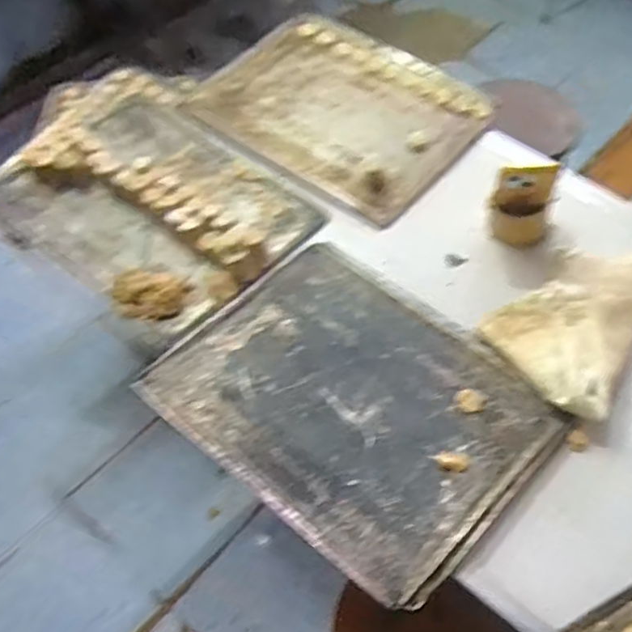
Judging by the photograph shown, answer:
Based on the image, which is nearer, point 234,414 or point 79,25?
point 234,414

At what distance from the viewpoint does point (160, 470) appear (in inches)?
68.03

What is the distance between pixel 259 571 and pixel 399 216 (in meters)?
0.924

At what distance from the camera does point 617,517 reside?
68.0 centimetres

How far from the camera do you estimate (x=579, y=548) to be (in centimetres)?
66.8

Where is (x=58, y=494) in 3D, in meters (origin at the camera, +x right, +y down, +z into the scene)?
(-0.666, 0.479, 1.763)

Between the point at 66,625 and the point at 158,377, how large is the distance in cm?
102.7

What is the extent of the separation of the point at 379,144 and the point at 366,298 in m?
0.318

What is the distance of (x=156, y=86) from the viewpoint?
5.589 ft

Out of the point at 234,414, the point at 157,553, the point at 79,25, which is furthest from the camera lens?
the point at 79,25

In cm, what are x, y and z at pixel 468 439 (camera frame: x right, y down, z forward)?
(18.7, 15.0, 75.5)

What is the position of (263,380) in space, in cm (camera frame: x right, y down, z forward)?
(-6.6, 8.9, 86.8)

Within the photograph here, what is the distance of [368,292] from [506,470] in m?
0.339

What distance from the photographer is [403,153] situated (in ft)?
3.623

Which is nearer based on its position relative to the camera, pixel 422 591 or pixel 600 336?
pixel 422 591

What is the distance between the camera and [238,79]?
4.206 ft

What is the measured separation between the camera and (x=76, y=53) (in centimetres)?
260.6

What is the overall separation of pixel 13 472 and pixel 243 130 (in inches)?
47.84

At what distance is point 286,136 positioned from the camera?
1.178 meters

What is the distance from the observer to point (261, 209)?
3.488ft

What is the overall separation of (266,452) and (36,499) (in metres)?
1.257

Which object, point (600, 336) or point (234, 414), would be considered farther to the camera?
point (234, 414)

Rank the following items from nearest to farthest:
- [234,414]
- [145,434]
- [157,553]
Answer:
1. [234,414]
2. [157,553]
3. [145,434]
